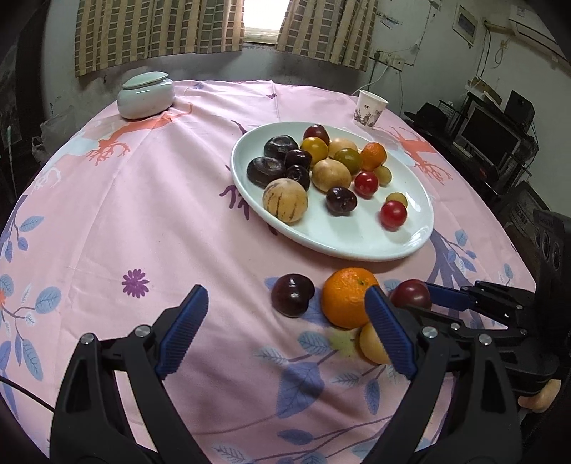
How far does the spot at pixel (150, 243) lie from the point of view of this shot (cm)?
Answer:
17.3 centimetres
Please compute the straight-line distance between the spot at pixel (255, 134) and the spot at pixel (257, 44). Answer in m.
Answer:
0.931 metres
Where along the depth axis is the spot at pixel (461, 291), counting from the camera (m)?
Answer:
0.143 metres
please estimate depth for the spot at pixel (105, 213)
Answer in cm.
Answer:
18.0 centimetres
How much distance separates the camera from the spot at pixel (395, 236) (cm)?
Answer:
22.4 centimetres
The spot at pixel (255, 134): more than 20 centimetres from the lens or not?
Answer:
Yes
